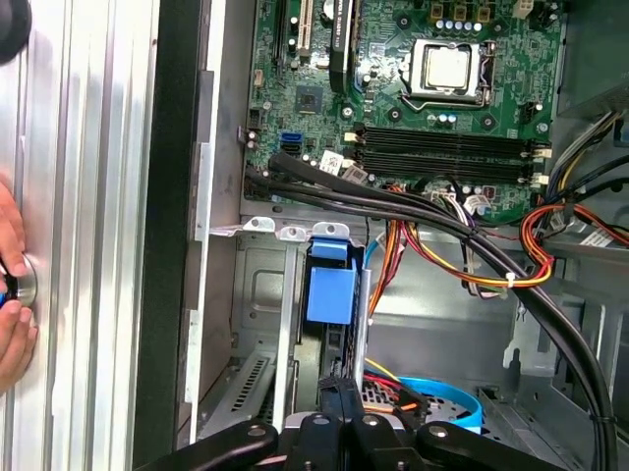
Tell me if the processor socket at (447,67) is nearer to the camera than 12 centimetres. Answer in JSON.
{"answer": false}
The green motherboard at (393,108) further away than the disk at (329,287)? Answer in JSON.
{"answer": true}
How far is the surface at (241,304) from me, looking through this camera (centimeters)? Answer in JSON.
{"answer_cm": 34.3}
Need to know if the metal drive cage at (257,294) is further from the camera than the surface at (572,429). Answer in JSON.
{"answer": true}
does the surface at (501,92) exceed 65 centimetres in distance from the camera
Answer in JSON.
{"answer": false}
